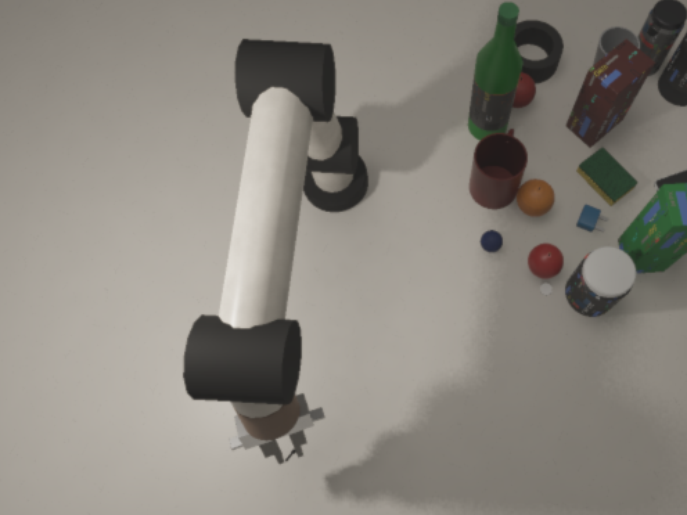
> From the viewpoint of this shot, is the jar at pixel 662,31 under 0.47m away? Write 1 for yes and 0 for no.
0
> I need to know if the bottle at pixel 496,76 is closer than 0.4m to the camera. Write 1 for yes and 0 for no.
0
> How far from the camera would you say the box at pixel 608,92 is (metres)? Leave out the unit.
0.940
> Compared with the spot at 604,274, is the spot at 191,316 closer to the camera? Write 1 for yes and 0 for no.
0
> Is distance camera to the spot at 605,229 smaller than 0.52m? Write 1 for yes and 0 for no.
0
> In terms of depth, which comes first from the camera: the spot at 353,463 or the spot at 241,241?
spot at 241,241
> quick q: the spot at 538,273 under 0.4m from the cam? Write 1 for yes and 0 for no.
0
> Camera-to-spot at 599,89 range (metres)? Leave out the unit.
0.956
